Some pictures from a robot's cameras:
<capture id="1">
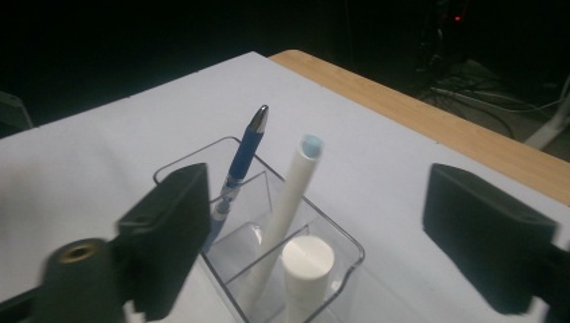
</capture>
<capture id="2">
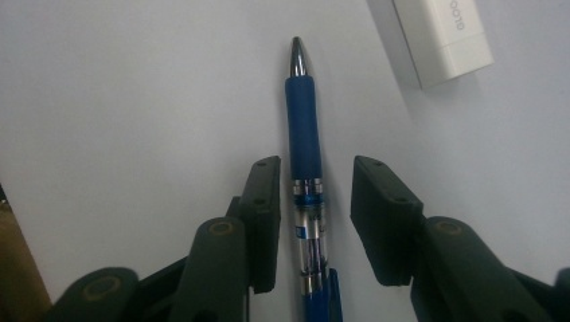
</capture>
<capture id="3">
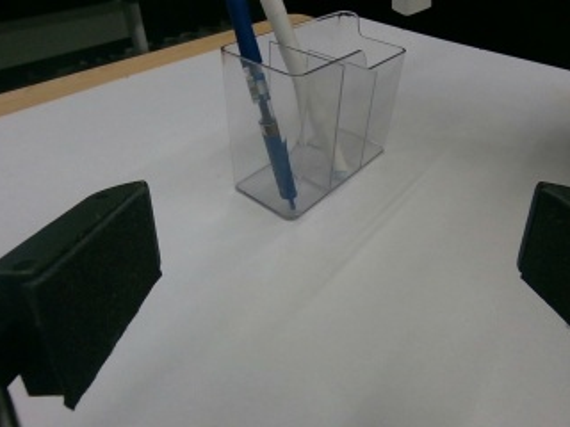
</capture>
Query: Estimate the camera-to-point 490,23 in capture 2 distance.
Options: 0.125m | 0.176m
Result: 0.125m
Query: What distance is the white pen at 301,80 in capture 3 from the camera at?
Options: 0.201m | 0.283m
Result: 0.201m
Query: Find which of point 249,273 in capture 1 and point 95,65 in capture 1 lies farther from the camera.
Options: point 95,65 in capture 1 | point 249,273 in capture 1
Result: point 95,65 in capture 1
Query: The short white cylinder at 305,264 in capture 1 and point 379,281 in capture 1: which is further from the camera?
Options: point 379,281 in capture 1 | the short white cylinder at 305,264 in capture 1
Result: point 379,281 in capture 1
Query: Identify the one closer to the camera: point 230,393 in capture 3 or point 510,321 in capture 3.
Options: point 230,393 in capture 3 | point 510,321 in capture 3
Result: point 230,393 in capture 3
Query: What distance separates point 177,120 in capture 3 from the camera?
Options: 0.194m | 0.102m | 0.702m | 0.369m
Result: 0.369m
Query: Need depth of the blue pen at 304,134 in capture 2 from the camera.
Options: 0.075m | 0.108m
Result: 0.108m
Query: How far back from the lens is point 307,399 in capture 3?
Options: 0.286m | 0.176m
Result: 0.176m
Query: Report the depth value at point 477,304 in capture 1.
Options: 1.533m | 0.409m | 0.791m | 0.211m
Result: 0.211m
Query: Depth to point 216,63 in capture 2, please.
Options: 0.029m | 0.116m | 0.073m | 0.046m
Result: 0.116m
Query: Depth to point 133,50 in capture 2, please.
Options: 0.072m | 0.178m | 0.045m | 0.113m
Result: 0.113m
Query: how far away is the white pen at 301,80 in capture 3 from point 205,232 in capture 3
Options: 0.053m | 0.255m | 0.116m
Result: 0.116m
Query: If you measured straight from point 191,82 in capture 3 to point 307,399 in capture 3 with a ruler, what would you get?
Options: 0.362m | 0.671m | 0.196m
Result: 0.362m
